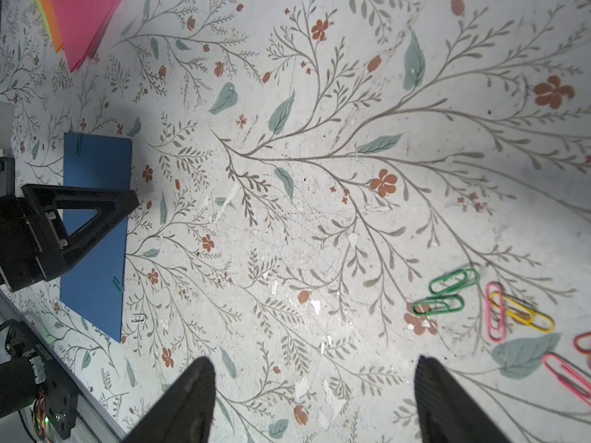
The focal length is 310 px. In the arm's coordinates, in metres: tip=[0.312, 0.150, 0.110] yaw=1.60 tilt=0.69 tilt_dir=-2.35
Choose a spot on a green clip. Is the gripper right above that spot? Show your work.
Green clip: at (442, 304)
Where the gripper would land: (406, 294)
Offset right in the picture ≈ 0.020 m
Offset up in the picture ≈ -0.002 m
Picture right, in the arm's axes = (cos(yaw), sin(yaw)) = (cos(1.60), sin(1.60)) = (-0.029, 1.000)
Picture up, in the arm's axes = (-sin(yaw), cos(yaw)) = (-1.000, -0.029)
Move = offset right · picture right + offset up · picture up = 0.020 · (-0.029, 1.000) + (-0.002) · (-1.000, -0.029) = (0.001, 0.020) m
Goal = tip + move = (0.312, 0.150) + (0.001, 0.020) = (0.313, 0.170) m
Length of the move = √(0.001² + 0.020²) = 0.02002 m
Lined up (within 0.02 m)? 0.02002 ≥ 0.02, so no
